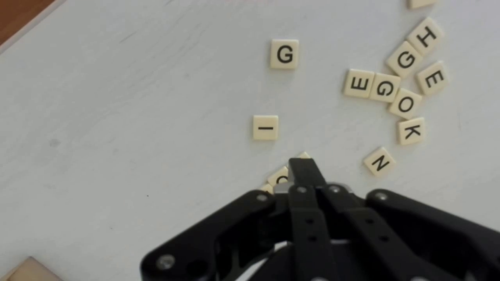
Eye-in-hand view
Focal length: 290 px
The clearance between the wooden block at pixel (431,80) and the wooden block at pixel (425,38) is 0.9 centimeters.
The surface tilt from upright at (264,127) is 88 degrees.
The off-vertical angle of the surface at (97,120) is 90 degrees.
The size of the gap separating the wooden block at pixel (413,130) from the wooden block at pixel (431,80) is 1.7 centimeters.
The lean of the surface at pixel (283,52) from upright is 87 degrees.
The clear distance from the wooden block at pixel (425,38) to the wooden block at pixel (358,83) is 3.0 centimeters.
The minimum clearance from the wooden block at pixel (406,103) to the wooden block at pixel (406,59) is 0.9 centimeters.
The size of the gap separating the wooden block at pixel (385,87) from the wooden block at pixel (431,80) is 1.2 centimeters.
